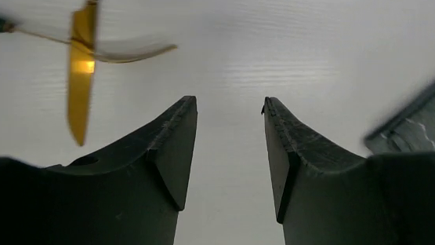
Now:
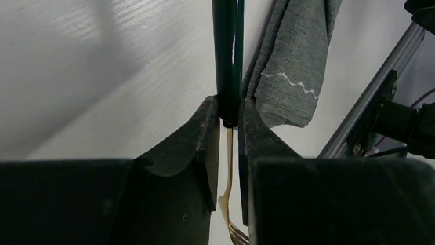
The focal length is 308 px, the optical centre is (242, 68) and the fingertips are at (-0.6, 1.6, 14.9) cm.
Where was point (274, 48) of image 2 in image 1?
[425, 106]
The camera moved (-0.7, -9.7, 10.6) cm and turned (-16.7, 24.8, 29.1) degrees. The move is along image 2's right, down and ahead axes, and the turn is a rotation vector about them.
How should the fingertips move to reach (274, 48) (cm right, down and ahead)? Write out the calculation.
Match in image 1: (425, 106)
Lens distortion: small
Corrected for the turn = (425, 106) rotated by (16.7, -24.8, -29.1) degrees = (256, -35)
Parallax in y = -35 - 48 = -83 px
Pixels from centre = -35 - 68 = -103 px
Depth = (focal length × move down - pixels from centre × move ahead) / parallax = (308 × (-9.7) - (-103) × 10.6) / (-83) = (-2987.6 - (-1091.8)) / (-83) = -1895.8 / (-83) = 22.8 cm
Right of the camera = (x - centre x) × depth / focal length = (274 - 242) × 22.8 / 308 = 2.4 cm
Down from the camera = (y - centre y) × depth / focal length = (48 - 68) × 22.8 / 308 = -1.5 cm
From the fingertips = (right, down, depth) - fingertips = (2.4, -1.5, 22.8) - (-0.6, 1.6, 14.9) = (3.0, -3.1, 7.9) cm
Between the fingers? no
